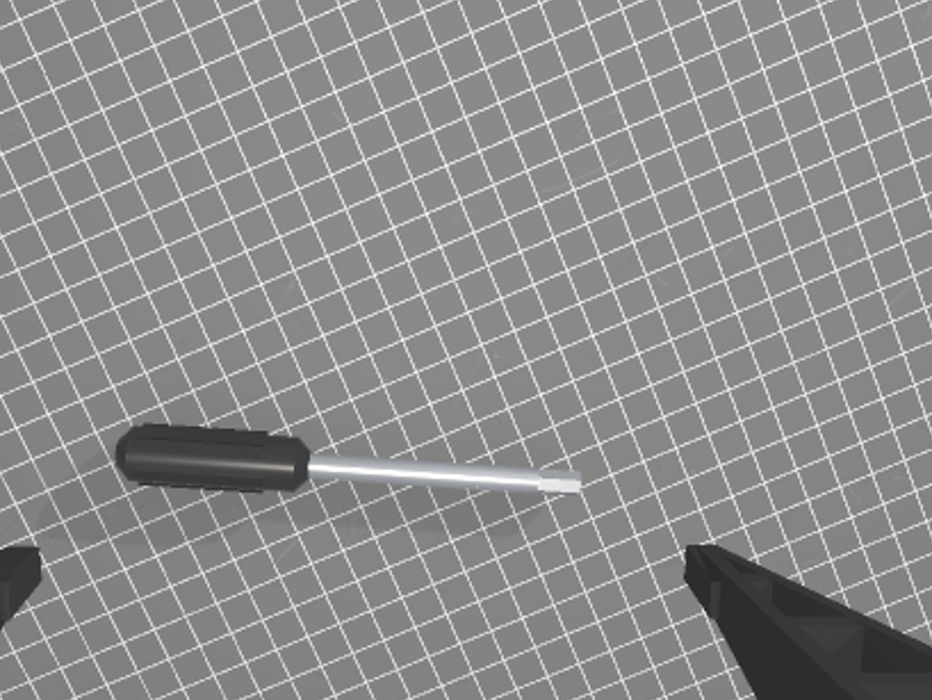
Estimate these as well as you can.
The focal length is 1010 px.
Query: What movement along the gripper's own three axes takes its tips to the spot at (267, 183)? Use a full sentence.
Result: The displacement from the fingertips to the spot at (267, 183) in the end-effector frame is 23 millimetres to the left, 60 millimetres up and 69 millimetres forward.
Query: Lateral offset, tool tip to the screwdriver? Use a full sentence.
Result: Centering the tool tip on the screwdriver calls for a sideways translation of 17 millimetres to the left.
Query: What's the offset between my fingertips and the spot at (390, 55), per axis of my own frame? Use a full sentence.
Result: In the end effector's own frame, reaching the spot at (390, 55) takes a move of 4 millimetres to the right, 87 millimetres up and 70 millimetres forward.
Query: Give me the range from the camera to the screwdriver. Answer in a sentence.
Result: The distance from the camera to the screwdriver comes out to 221 millimetres.
